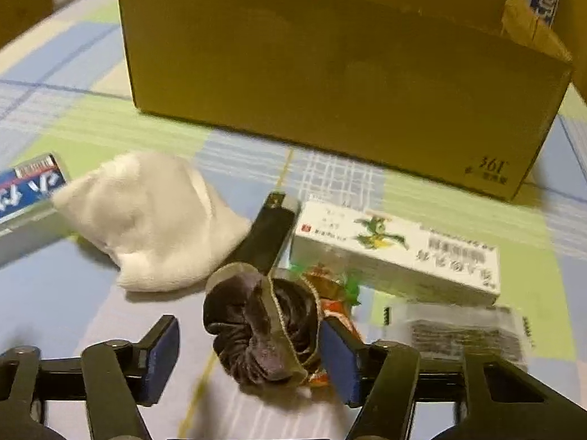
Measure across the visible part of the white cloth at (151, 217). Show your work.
Actual size ≈ 7.1 cm
Edge pixels: (108, 253), (202, 176)
Apparent size = √((202 − 108)² + (253 − 176)²) = 122 px
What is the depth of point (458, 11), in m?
0.378
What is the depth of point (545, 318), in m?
0.225
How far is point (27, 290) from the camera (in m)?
0.231
